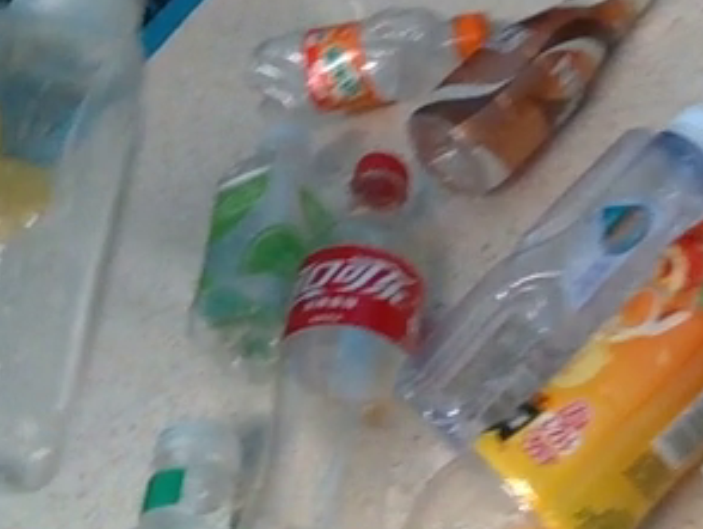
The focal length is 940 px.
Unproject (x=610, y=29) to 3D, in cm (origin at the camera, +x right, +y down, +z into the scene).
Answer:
(14.0, -12.7, 49.4)

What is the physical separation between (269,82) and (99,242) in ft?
1.089

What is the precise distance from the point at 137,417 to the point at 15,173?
10.79 inches

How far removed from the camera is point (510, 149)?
0.455 m

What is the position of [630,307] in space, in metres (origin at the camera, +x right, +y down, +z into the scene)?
(0.100, 0.015, 0.331)

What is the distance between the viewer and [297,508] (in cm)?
41.0

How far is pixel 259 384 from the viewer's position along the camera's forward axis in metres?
0.495

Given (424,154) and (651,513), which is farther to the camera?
(424,154)

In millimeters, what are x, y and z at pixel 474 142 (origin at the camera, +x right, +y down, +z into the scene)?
(59, -59, 445)

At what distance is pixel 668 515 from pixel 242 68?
50.3cm

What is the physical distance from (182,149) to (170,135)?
0.112 feet

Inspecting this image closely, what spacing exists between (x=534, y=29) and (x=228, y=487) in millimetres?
269

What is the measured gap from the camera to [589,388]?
0.316 metres

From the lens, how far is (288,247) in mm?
471

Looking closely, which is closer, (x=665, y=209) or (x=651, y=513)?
(x=651, y=513)

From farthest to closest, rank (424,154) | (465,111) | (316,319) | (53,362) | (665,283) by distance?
(424,154)
(465,111)
(316,319)
(665,283)
(53,362)

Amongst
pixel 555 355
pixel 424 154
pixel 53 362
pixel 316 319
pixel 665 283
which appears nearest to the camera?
pixel 53 362

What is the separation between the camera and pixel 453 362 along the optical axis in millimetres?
364

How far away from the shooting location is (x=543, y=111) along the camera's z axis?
0.462 metres

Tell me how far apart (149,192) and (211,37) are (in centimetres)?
18.3

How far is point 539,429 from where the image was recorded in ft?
1.036

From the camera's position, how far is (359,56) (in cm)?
55.5

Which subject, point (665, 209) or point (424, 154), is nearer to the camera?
point (665, 209)
